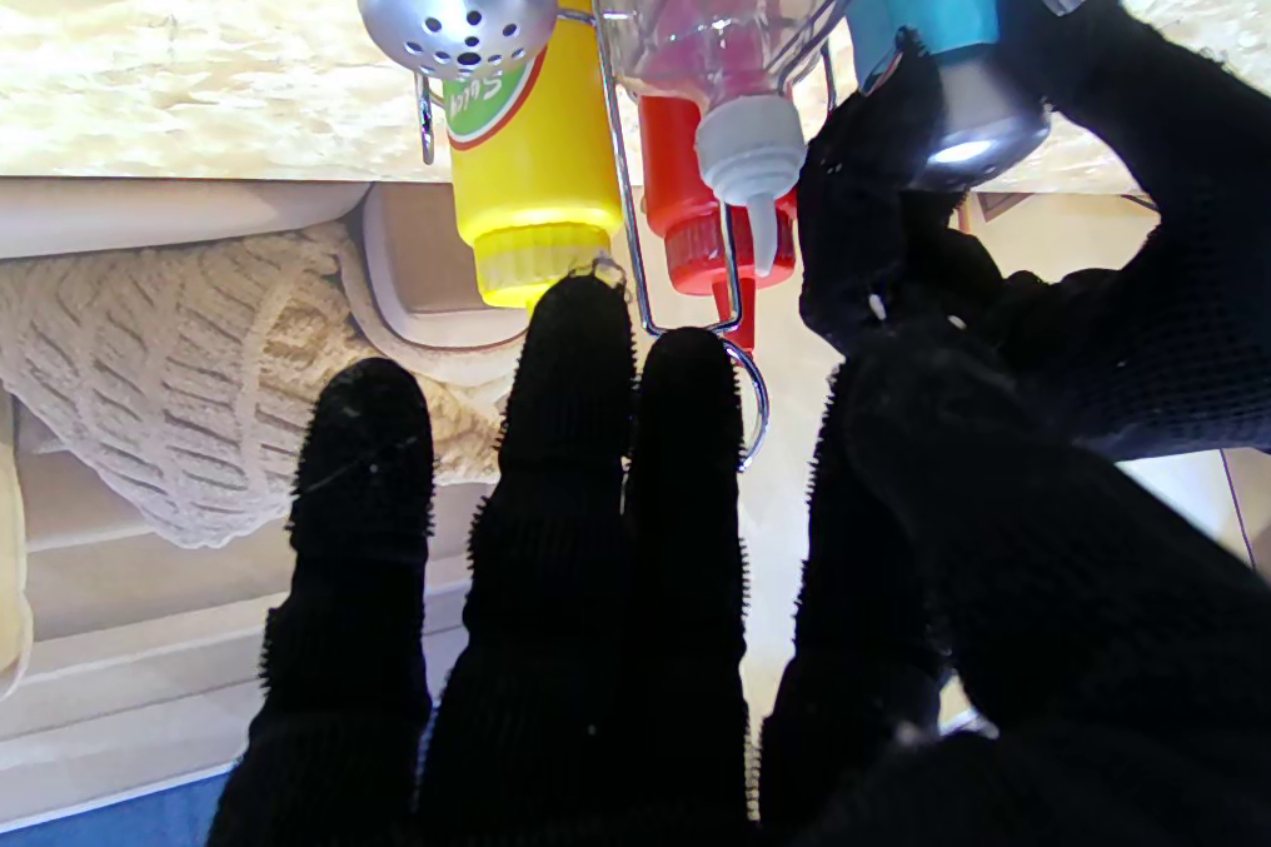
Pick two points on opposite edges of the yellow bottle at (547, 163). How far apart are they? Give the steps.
Real size ≈ 4.2 cm
Edge pixels: (454, 178), (612, 154)
Apparent size = √((612 − 454)² + (178 − 154)²) = 160 px
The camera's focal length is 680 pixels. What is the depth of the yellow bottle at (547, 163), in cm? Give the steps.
Distance = focal length × real size / apparent size = 680 × 4.2 / 160 = 17.9 cm
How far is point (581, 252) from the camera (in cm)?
18.1
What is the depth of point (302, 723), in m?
0.087
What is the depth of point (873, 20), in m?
0.161
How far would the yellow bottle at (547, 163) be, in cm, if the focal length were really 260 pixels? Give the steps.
Distance = focal length × real size / apparent size = 260 × 4.2 / 160 = 6.8 cm
